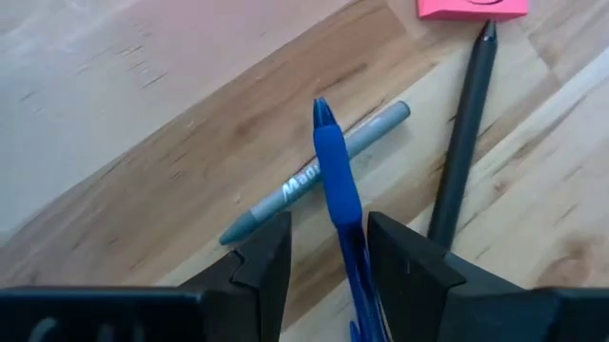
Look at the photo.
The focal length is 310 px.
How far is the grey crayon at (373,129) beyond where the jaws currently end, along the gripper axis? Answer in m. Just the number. 0.027
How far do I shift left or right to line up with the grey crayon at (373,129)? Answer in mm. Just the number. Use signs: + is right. 17
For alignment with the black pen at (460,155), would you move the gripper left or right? right
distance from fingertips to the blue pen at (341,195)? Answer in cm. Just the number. 1.2
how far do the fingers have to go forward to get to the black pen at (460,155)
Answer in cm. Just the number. 2.6
